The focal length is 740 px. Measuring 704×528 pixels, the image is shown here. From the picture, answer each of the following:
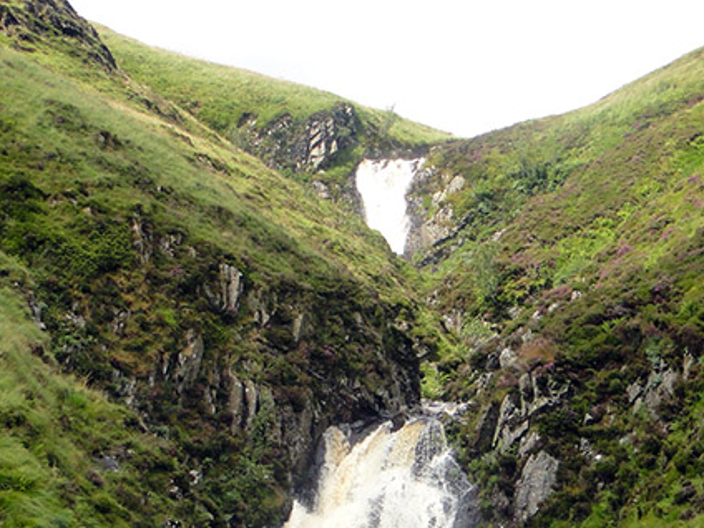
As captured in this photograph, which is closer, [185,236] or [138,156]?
[185,236]

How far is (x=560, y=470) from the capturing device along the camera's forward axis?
43.6 meters

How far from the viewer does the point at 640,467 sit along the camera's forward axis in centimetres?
3778

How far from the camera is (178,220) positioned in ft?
179

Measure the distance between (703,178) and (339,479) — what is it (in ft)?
146

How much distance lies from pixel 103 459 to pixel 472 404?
121 ft

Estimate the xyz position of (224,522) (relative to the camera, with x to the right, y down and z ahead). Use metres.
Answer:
(-5.90, 11.98, 33.10)

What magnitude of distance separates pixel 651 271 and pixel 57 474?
144 ft

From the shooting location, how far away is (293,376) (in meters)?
52.8

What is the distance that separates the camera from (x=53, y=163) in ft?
174

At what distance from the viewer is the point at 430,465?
54019 mm

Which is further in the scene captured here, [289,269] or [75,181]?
[289,269]

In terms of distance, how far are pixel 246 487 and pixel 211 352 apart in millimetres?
9070

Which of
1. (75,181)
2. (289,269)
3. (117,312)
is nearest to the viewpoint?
(117,312)

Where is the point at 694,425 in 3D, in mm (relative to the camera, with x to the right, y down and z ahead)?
(16631, 7925, 35925)

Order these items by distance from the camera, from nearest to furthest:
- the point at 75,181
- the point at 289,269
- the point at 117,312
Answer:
the point at 117,312 → the point at 75,181 → the point at 289,269

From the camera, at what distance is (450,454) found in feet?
179

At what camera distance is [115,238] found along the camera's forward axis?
4841 centimetres

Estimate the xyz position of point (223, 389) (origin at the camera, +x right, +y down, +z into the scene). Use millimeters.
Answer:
(-8208, 8007, 46074)

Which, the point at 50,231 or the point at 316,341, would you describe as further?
the point at 316,341

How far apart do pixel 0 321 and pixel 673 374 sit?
3470cm

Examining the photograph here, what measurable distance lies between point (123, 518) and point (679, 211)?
56.4 m

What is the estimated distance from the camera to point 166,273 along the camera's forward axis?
48809 mm
